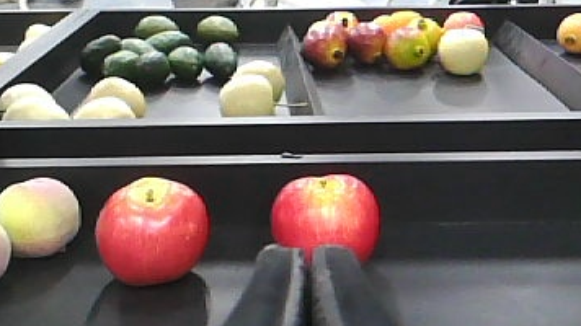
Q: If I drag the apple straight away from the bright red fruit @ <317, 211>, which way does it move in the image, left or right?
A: left
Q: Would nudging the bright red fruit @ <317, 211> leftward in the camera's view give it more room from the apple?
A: no
